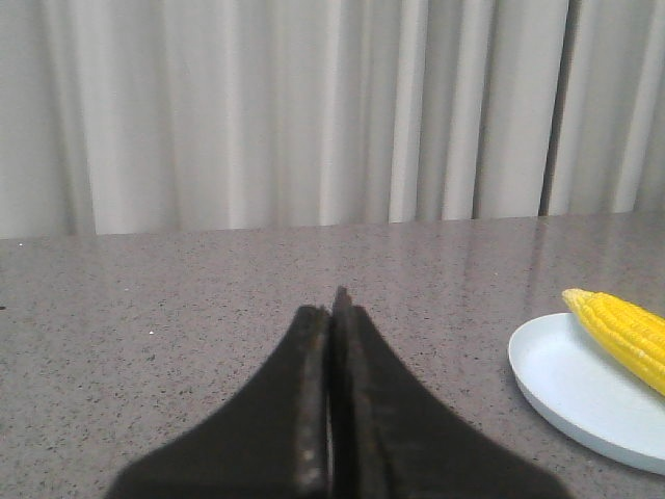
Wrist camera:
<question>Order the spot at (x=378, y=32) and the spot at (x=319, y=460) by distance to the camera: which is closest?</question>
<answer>The spot at (x=319, y=460).</answer>
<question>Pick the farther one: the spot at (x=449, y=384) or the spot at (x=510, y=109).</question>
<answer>The spot at (x=510, y=109).</answer>
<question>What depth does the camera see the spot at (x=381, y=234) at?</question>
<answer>73.3 cm.</answer>
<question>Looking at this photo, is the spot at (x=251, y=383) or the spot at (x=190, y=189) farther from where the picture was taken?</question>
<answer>The spot at (x=190, y=189).</answer>
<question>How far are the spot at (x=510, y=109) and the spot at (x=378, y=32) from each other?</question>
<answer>23.4 cm.</answer>
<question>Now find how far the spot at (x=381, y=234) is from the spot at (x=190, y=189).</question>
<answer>28.4 cm.</answer>
